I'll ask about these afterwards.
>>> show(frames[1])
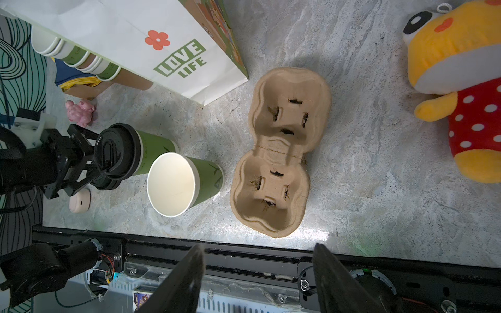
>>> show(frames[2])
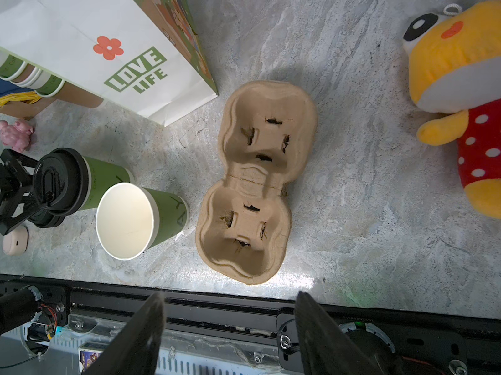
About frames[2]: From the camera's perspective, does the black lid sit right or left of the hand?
left

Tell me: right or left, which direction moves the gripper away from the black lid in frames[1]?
right

